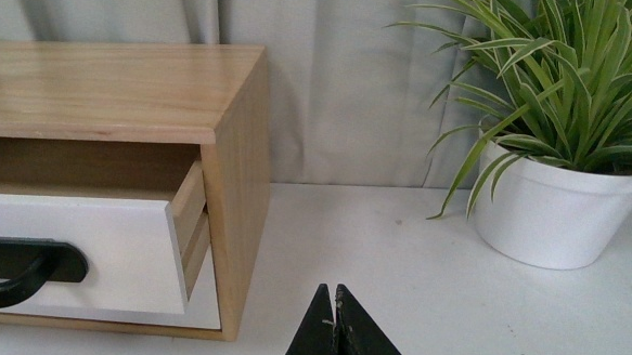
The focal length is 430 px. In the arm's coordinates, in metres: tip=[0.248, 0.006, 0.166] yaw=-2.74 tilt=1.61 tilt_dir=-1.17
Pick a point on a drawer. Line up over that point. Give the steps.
Drawer: at (113, 246)
Spot straight below the gripper: below the image
Offset right in the image ≈ -0.105 m
Offset up in the image ≈ 0.122 m
Image right, in the arm's axes = (cos(yaw), sin(yaw)) = (cos(-2.74), sin(-2.74)) = (-0.920, -0.391)
Image up, in the arm's axes = (-sin(yaw), cos(yaw)) = (0.391, -0.920)
Move = offset right × image right + offset up × image up = -0.105 × (-0.920, -0.391) + 0.122 × (0.391, -0.920) = (0.144, -0.071) m
Target = tip + move = (0.248, 0.006) + (0.144, -0.071) = (0.392, -0.065) m
Length of the move = √(0.144² + (-0.071)²) = 0.161 m
Lined up before moving (within 0.02 m)? 0.161 ≥ 0.02, so no
